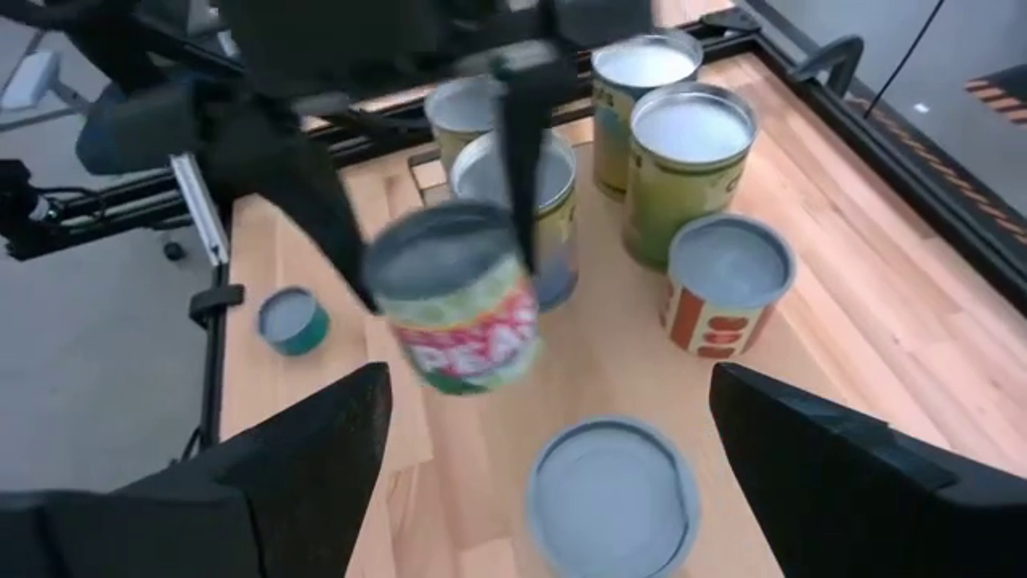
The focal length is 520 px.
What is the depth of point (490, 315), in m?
0.19
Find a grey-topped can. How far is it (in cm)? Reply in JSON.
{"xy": [478, 175], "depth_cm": 28.7}
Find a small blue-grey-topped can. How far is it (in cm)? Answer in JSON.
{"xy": [291, 315], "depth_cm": 52.0}
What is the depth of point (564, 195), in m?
0.27
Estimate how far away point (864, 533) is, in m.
0.07
